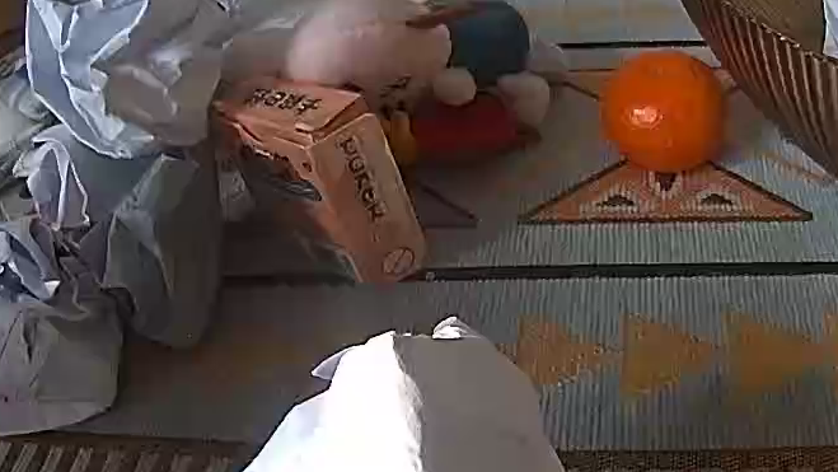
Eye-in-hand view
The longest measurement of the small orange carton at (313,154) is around 6.3 centimetres.
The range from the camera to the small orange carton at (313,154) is 17.9 centimetres.
